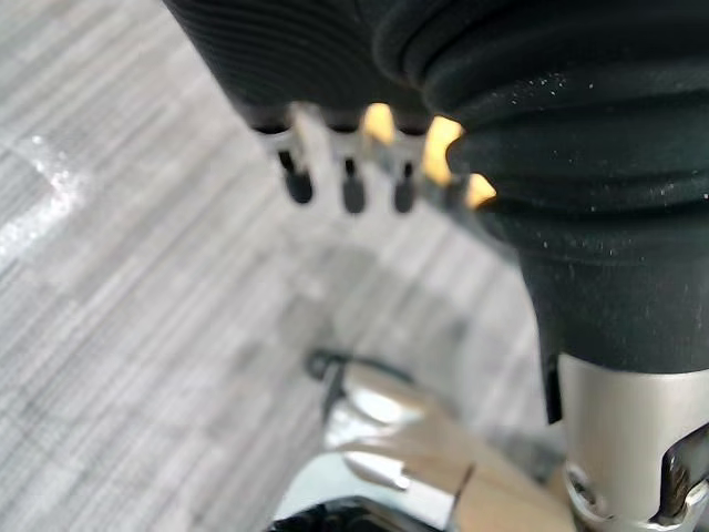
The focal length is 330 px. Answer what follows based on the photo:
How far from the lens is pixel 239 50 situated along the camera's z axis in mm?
82

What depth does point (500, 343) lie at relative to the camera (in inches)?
23.41

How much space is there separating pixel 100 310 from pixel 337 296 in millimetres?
363

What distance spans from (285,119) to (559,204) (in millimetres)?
95

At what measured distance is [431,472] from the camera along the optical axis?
21.9 cm

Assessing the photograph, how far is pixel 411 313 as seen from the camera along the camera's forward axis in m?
0.582

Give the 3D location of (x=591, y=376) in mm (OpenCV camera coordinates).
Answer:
(57, 25, 84)

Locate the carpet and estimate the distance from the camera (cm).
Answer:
[132,334], 51.1 cm

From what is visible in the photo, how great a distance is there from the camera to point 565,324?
8.1cm

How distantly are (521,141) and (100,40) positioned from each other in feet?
2.834

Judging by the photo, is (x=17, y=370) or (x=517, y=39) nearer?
(x=517, y=39)

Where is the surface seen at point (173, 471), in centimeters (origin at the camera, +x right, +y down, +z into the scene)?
(-27.7, 28.1, 48.2)

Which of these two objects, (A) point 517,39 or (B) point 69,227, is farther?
(B) point 69,227

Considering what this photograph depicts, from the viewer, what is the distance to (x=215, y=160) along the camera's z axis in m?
0.589

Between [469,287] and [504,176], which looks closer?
[504,176]

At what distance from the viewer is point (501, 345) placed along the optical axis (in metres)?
0.594

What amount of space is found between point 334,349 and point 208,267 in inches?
9.68

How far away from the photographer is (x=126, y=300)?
52.0 centimetres
